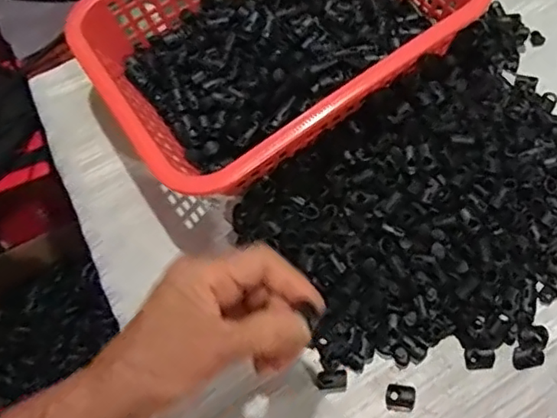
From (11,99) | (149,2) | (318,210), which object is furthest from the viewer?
(11,99)

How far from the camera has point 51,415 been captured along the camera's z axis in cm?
30.4

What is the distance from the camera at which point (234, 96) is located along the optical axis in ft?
1.52

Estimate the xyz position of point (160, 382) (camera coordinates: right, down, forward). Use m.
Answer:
(-0.055, 0.083, 0.299)

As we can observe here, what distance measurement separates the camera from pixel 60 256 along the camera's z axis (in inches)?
34.60

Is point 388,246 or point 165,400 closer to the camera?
point 165,400

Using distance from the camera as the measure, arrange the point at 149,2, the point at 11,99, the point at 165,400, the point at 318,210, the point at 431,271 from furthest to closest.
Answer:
the point at 11,99 → the point at 149,2 → the point at 318,210 → the point at 431,271 → the point at 165,400

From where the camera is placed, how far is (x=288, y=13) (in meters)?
0.50

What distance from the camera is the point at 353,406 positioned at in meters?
0.40

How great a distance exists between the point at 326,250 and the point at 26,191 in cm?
49.5

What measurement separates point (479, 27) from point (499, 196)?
166 millimetres

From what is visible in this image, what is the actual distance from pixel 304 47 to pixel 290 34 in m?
0.02

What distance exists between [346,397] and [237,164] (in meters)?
0.17

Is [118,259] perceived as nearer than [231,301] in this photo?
No

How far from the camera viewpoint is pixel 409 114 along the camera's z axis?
0.44 metres

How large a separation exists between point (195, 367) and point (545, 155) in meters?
0.31

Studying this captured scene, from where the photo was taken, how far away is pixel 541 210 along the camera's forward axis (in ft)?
1.35

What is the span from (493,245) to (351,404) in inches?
5.85

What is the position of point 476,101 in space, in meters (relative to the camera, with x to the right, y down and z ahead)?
(0.160, -0.087, 0.441)

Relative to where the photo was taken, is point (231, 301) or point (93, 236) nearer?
point (231, 301)

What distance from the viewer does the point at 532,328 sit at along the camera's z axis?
0.40 metres

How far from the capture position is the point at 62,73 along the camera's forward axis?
0.54 meters

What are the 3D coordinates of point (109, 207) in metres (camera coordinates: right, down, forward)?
(-0.132, -0.003, 0.485)
